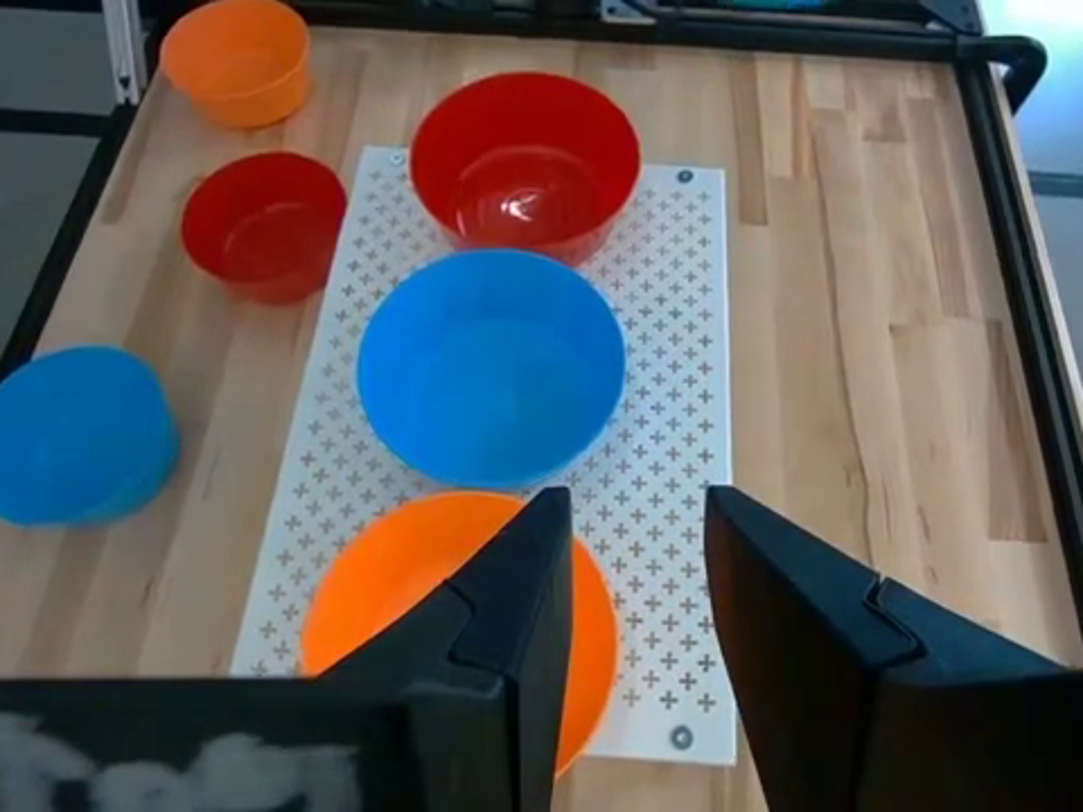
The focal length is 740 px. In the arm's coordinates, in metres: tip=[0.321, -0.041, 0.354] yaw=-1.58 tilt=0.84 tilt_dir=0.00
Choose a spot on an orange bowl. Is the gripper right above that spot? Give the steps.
Orange bowl: at (420, 542)
Where the gripper would land: (618, 694)
Offset right in the picture ≈ -0.082 m
Offset up in the picture ≈ 0.054 m
Picture right, in the arm's axes = (cos(yaw), sin(yaw)) = (cos(-1.58), sin(-1.58)) = (-0.009, -1.000)
Picture up, in the arm's axes = (-sin(yaw), cos(yaw)) = (1.000, -0.009)
Move = offset right · picture right + offset up · picture up = -0.082 · (-0.009, -1.000) + 0.054 · (1.000, -0.009) = (0.055, 0.082) m
Target = tip + move = (0.321, -0.041) + (0.055, 0.082) = (0.376, 0.041) m
Length of the move = √(0.055² + 0.082²) = 0.099 m
Lined up (within 0.02 m)? 0.099 ≥ 0.02, so no
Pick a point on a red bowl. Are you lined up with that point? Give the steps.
Red bowl: at (526, 145)
Where the gripper would land: (618, 694)
Offset right in the picture ≈ -0.048 m
Offset up in the picture ≈ 0.296 m
Picture right, in the arm's axes = (cos(yaw), sin(yaw)) = (cos(-1.58), sin(-1.58)) = (-0.009, -1.000)
Picture up, in the arm's axes = (-sin(yaw), cos(yaw)) = (1.000, -0.009)
Move = offset right · picture right + offset up · picture up = -0.048 · (-0.009, -1.000) + 0.296 · (1.000, -0.009) = (0.296, 0.045) m
Target = tip + move = (0.321, -0.041) + (0.296, 0.045) = (0.617, 0.004) m
Length of the move = √(0.296² + 0.045²) = 0.299 m
Lined up (within 0.02 m)? 0.299 ≥ 0.02, so no
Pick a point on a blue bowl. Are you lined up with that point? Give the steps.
Blue bowl: at (490, 352)
Where the gripper would land: (618, 694)
Offset right in the picture ≈ -0.061 m
Offset up in the picture ≈ 0.157 m
Picture right, in the arm's axes = (cos(yaw), sin(yaw)) = (cos(-1.58), sin(-1.58)) = (-0.009, -1.000)
Picture up, in the arm's axes = (-sin(yaw), cos(yaw)) = (1.000, -0.009)
Move = offset right · picture right + offset up · picture up = -0.061 · (-0.009, -1.000) + 0.157 · (1.000, -0.009) = (0.158, 0.060) m
Target = tip + move = (0.321, -0.041) + (0.158, 0.060) = (0.479, 0.019) m
Length of the move = √(0.158² + 0.060²) = 0.169 m
Lined up (within 0.02 m)? 0.169 ≥ 0.02, so no
